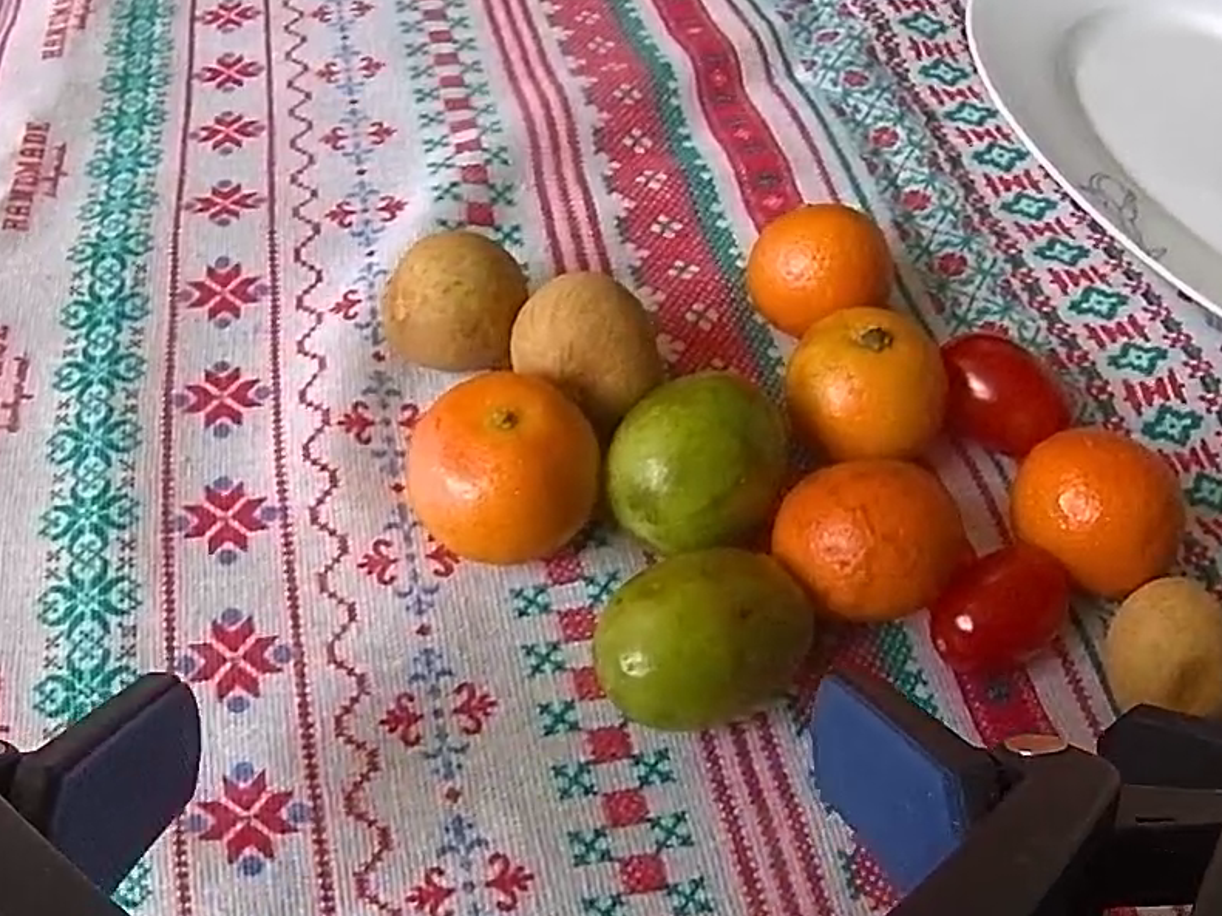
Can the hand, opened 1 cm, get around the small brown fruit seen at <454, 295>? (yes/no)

no

